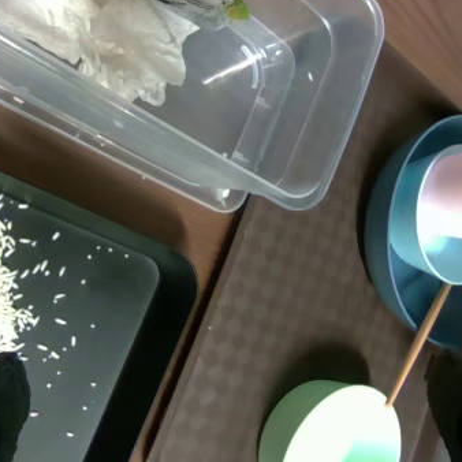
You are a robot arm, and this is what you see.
Q: Relative to the gripper, is the white tissue at 92,25 on the left?
A: yep
Q: Teleop check: in the wrist view, should I jog up or down to line up with the white tissue at 92,25, and how far in inches?
A: up by 2.4
Q: How far forward along the gripper's pointing direction does the white tissue at 92,25 sit relative to the gripper's fingertips in inches? Leave out the unit.
A: 7.4
